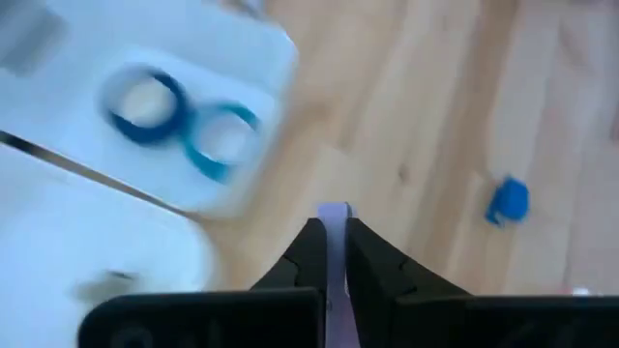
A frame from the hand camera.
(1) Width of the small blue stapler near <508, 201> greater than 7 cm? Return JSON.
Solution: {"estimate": false}
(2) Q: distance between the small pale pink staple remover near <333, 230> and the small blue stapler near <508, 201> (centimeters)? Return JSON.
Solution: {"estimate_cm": 20.7}
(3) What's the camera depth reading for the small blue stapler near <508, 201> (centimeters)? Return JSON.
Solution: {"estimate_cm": 24.2}
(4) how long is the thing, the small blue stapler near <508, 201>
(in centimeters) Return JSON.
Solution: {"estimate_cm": 4.1}
